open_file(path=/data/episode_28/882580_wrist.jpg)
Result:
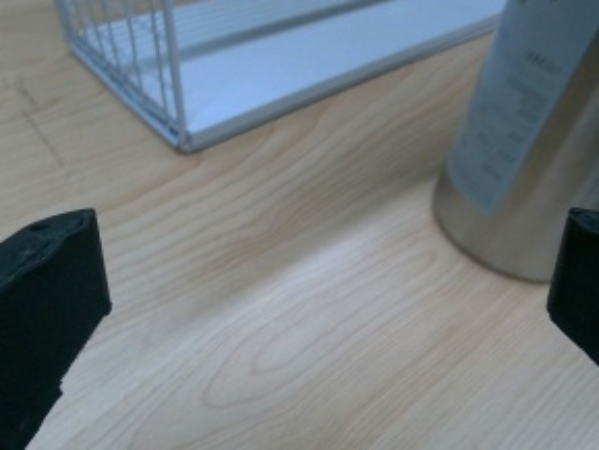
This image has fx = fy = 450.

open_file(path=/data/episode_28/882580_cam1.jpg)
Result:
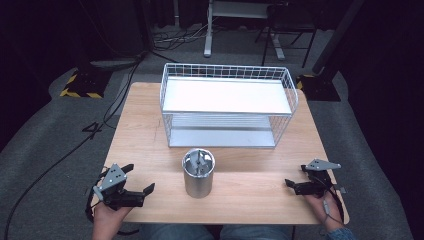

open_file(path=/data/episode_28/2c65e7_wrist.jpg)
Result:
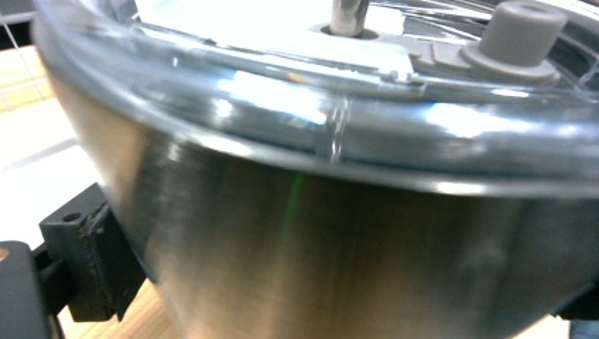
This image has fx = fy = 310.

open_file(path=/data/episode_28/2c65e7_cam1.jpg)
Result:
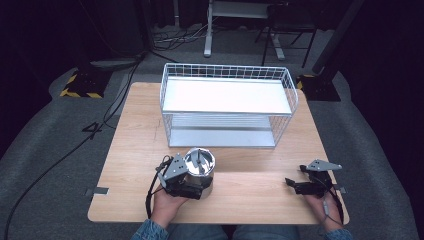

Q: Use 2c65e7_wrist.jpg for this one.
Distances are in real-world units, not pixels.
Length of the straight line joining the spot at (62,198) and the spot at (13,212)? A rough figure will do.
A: 25 mm
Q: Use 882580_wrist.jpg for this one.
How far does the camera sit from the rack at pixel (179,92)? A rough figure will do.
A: 231 mm
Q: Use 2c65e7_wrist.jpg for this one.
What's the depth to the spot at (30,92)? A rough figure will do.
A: 303 mm
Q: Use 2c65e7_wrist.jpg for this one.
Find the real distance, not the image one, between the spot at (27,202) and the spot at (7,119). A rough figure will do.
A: 108 mm
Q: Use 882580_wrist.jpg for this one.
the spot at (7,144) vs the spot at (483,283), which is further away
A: the spot at (7,144)
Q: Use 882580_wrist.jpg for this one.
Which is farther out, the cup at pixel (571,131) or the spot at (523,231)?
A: the spot at (523,231)
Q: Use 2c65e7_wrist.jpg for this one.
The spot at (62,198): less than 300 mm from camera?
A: yes
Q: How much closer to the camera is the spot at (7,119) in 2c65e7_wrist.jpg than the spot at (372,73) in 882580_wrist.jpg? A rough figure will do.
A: 77 mm
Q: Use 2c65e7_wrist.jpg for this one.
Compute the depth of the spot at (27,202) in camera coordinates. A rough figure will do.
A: 195 mm
